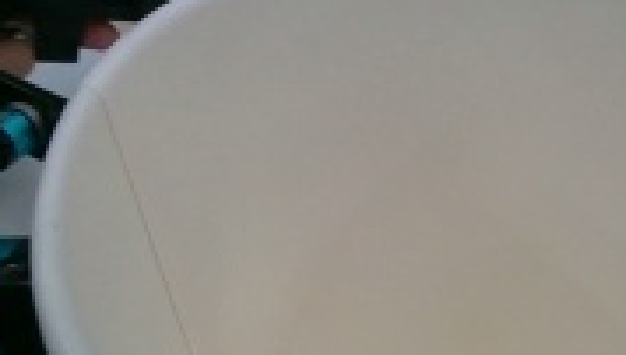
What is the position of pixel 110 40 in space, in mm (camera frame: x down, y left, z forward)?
(-54, 79, 315)

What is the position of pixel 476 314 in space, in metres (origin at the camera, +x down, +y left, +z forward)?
(0.019, -0.023, 0.105)

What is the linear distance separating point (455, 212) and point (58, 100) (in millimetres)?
172

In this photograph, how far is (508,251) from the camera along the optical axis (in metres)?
0.098

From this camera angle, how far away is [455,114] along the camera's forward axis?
0.295ft

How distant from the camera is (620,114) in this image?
8.3cm

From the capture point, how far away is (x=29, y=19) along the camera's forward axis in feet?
1.006

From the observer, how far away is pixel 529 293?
100 mm

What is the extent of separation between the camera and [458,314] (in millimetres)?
106

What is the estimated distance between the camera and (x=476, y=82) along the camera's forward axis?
0.288ft

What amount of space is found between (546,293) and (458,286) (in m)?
0.012

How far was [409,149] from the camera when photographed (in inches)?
3.64

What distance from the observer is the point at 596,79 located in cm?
8.3

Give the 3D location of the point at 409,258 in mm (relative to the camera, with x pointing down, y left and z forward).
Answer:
(11, -13, 101)
